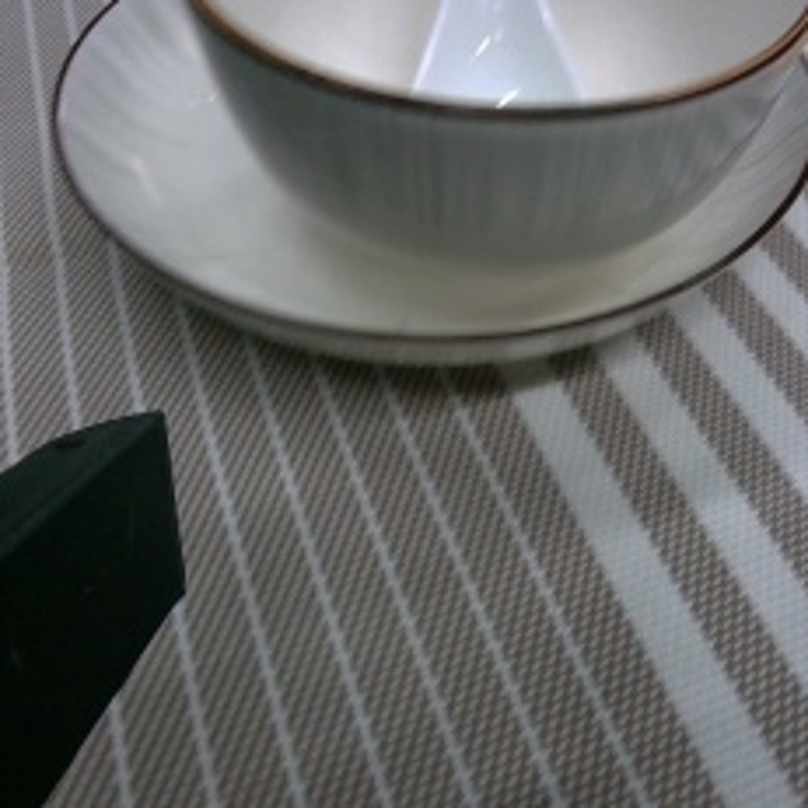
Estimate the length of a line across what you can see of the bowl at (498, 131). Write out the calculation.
Real size ≈ 8.7 cm
Edges: (246, 132), (750, 132)
Size in pixels = 750 - 246 = 504 px
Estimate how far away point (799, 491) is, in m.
0.156
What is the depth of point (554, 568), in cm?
14.5
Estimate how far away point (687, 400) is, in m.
0.168
